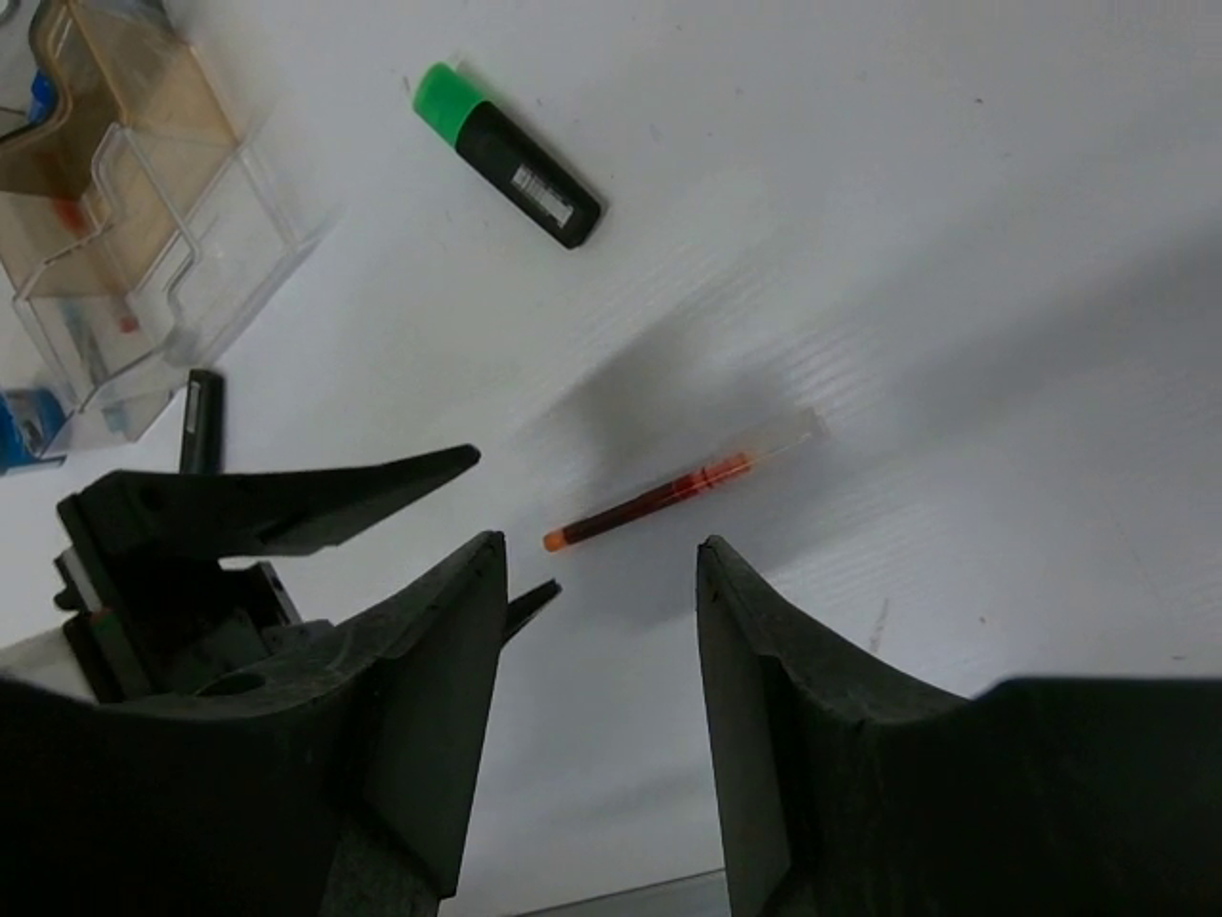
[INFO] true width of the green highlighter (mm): 26
